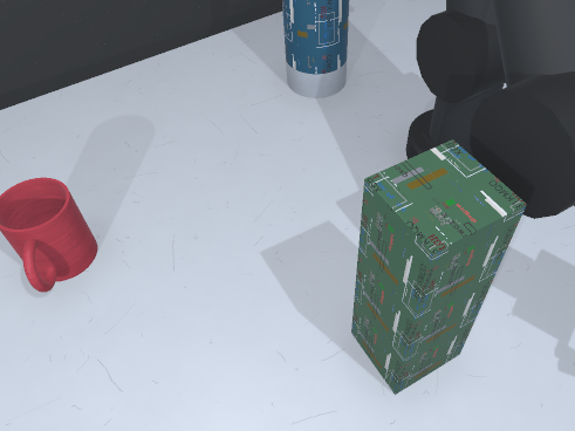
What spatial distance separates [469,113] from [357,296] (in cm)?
26.1

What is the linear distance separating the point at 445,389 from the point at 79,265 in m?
0.389

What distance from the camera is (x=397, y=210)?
0.321 meters

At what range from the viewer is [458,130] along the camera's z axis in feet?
1.918

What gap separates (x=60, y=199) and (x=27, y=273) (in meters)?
0.099

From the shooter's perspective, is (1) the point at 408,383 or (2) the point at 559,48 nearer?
(2) the point at 559,48

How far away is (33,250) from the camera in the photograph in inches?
19.73

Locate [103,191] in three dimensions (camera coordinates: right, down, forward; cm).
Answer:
(-22.0, -2.9, 64.7)

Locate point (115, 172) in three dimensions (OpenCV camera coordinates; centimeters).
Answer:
(-21.3, -5.3, 66.8)

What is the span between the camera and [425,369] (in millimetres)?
454

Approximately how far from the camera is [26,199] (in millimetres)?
556

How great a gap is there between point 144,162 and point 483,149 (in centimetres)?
44.8

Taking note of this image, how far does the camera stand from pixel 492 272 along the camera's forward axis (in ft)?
1.219

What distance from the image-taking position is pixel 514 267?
541 mm

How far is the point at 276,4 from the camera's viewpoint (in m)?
1.121

